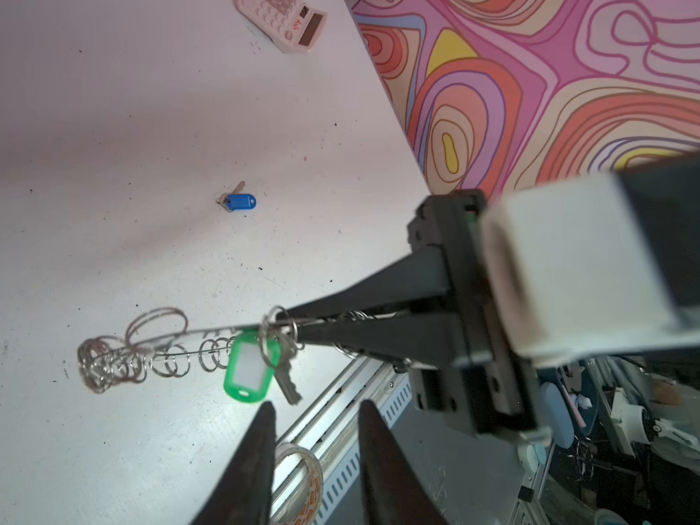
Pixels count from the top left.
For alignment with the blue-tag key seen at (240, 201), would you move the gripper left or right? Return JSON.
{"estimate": "left"}
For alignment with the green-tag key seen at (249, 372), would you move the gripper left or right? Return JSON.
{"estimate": "left"}
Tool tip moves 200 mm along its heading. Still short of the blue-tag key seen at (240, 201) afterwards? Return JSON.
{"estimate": true}
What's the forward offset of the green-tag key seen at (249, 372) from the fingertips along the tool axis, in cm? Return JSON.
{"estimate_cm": 4.3}
